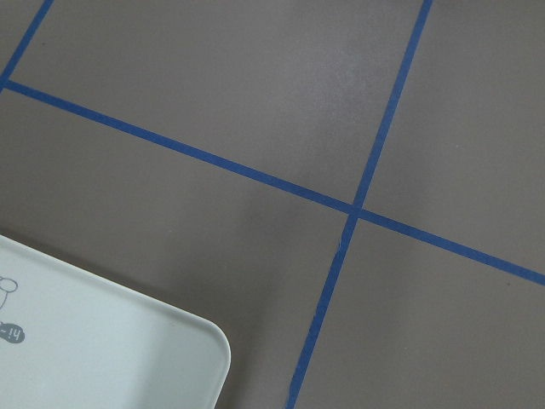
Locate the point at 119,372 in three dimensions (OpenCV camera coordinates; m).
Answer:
(-0.142, 0.157, 0.363)

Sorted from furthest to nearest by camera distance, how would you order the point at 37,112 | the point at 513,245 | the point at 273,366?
the point at 37,112 > the point at 513,245 > the point at 273,366

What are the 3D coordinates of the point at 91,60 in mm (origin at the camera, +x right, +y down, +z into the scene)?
(-198, -157, 430)

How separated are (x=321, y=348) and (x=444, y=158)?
0.230 metres

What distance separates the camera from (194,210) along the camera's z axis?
0.397 meters

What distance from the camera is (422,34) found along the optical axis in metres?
0.438

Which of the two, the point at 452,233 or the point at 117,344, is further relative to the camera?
the point at 452,233

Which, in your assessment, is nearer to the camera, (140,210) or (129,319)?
(129,319)

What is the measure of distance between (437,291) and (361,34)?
0.940 ft

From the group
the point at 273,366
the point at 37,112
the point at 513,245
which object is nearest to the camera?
the point at 273,366

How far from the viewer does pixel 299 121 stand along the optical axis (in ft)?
1.367

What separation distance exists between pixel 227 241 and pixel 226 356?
0.352ft

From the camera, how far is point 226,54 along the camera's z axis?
0.432 m

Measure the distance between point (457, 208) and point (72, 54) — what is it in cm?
44.3

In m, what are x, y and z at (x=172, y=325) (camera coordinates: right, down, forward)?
(-0.095, 0.115, 0.371)

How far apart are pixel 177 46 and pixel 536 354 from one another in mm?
480

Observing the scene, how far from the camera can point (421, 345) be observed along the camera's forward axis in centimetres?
37.2

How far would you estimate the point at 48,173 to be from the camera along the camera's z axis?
0.404 metres

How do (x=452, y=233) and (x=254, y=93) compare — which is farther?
(x=254, y=93)

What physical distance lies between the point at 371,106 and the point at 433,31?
0.118 meters

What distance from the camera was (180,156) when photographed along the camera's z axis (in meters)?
0.408

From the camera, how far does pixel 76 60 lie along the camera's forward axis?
1.409 ft

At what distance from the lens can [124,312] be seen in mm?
374
